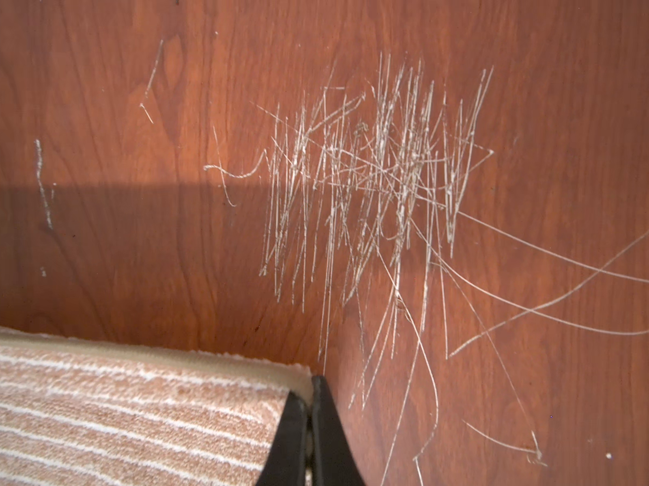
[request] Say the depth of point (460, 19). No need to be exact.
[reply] Roughly 0.16 m
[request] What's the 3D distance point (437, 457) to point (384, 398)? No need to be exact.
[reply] Roughly 0.04 m
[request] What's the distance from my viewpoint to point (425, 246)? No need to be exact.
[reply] Roughly 0.16 m
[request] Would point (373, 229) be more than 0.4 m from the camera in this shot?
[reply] No
